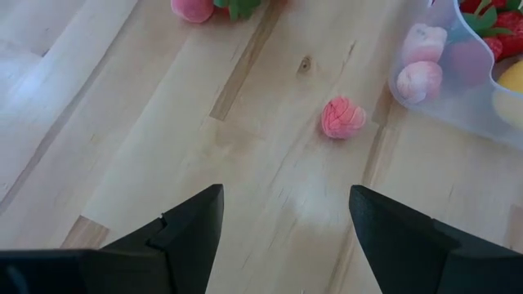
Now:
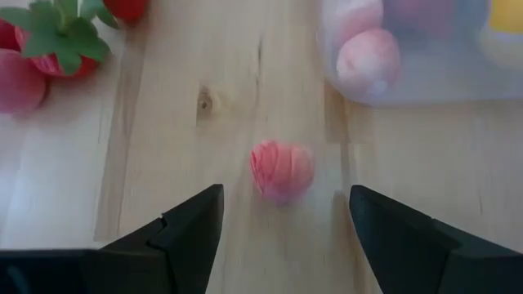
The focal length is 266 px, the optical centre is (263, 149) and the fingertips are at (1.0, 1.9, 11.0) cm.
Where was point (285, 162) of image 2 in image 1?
[349, 113]
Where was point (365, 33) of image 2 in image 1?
[425, 62]
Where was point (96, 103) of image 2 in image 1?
[237, 36]
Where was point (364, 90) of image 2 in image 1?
[410, 95]
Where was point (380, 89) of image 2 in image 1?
[420, 98]
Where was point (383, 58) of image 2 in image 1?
[430, 80]
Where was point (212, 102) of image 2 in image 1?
[311, 66]
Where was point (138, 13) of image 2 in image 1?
out of view
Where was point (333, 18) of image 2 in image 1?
[410, 45]
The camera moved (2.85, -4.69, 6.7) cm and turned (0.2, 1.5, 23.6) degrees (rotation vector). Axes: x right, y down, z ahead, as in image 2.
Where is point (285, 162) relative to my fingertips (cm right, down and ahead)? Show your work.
In image 1: (349, 113)
Lens distortion: small
With the camera's turn undone = (349, 113) rotated by (-0.2, -1.5, -23.6) degrees = (320, 84)
Disparity in y = 84 − 162 = -78 px
Pixels from centre = 84 − 149 = -65 px
Depth = (focal length × move down − pixels from centre × move ahead) / disparity = (266 × (-4.69) − (-65) × 6.7) / (-78) = (-1247.54 − (-435.5)) / (-78) = -812.04 / (-78) = 10.4 cm
Right of the camera = (x − centre x) × depth / focal length = (285 − 263) × 10.4 / 266 = 0.9 cm
Down from the camera = (y − centre y) × depth / focal length = (162 − 149) × 10.4 / 266 = 0.5 cm
From the fingertips = (right, down, depth) − fingertips = (0.9, 0.5, 10.4) − (1.0, 1.9, 11.0) = (-0.1, -1.4, -0.6) cm
Between the fingers? maybe
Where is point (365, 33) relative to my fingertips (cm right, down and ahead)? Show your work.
In image 1: (425, 62)
Lens distortion: small, but the parallax is too slight for a reliable depth
Depth by eye ≈ 11.4 cm
Right of the camera = (x − centre x) × depth / focal length = (365 − 263) × 11.4 / 266 = 4.4 cm
Down from the camera = (y − centre y) × depth / focal length = (33 − 149) × 11.4 / 266 = -5.0 cm
From the fingertips = (right, down, depth) − fingertips = (4.4, -5.0, 11.4) − (1.0, 1.9, 11.0) = (3.4, -6.9, 0.4) cm
Between the fingers? no
